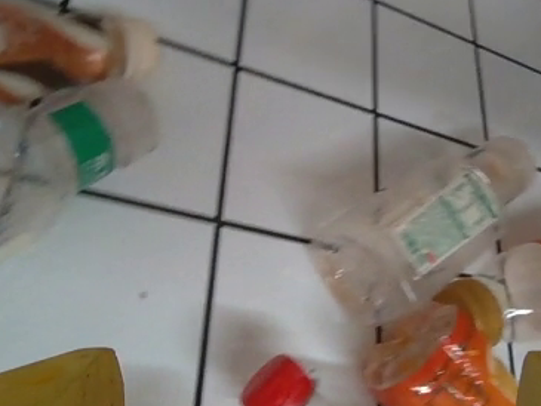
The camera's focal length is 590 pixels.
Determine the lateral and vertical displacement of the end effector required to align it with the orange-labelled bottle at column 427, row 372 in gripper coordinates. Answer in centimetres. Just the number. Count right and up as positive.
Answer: [5.1, -13.1]
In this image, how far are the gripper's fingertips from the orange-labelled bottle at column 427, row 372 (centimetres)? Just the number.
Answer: 18.9
